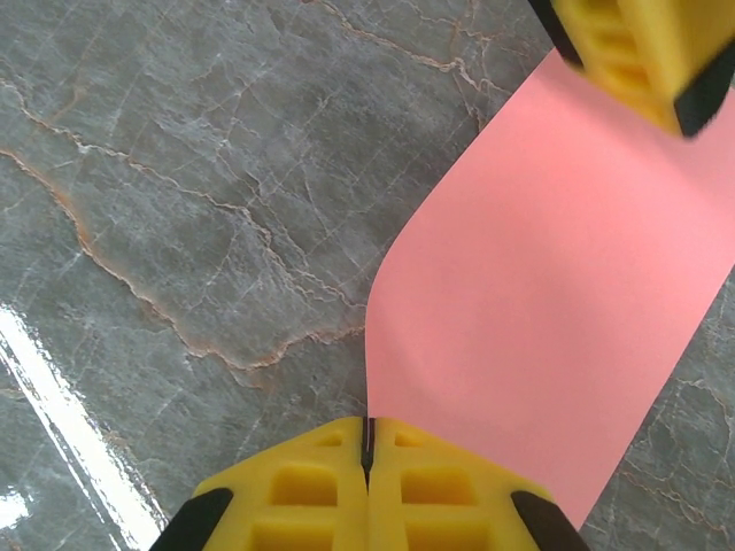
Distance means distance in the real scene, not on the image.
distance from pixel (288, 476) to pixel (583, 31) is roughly 10.6 cm
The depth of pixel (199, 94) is 13.9 cm.
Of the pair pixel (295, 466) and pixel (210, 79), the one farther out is pixel (210, 79).
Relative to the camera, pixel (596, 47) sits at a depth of 10.0 cm.
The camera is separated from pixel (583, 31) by 9.7 cm.
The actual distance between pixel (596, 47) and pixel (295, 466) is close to 10.6 cm.
